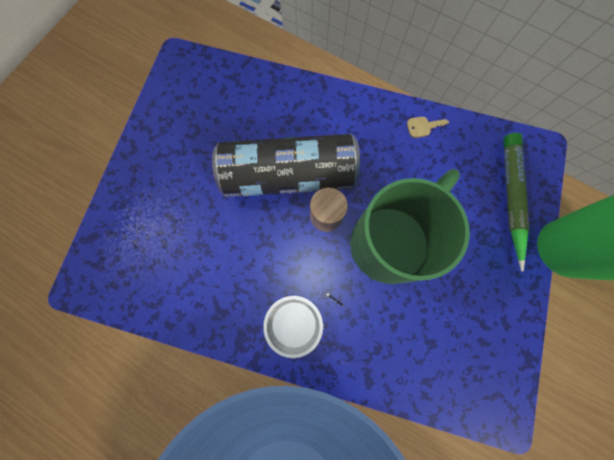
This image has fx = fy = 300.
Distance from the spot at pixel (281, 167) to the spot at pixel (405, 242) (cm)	14.4
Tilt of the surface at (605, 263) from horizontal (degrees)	86
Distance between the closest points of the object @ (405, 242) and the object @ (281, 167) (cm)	2.5
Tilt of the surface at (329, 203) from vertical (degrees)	90
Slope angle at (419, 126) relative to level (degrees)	1
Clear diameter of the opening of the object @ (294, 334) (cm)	4.8
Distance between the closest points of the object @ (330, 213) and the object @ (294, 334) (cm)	6.9
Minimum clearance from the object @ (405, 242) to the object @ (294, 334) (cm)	5.7
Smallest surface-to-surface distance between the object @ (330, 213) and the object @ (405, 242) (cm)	1.4
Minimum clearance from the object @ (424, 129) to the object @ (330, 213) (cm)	11.3
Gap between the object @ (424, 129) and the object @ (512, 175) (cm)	5.9
